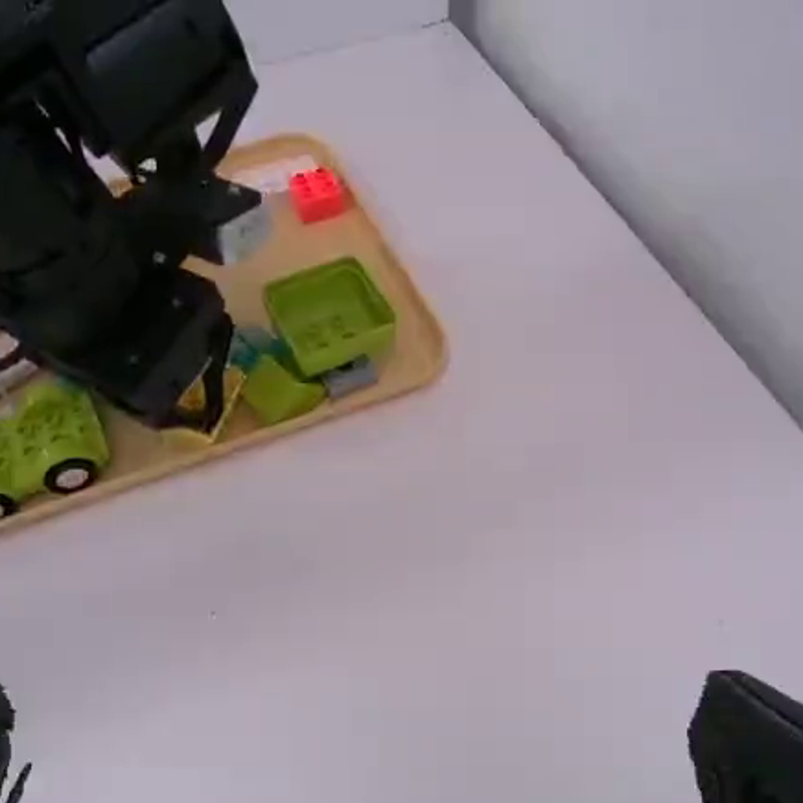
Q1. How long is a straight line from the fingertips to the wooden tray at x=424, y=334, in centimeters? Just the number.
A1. 38.6

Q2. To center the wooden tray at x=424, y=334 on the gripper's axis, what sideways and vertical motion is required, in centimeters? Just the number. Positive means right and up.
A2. (4.5, -6.2)

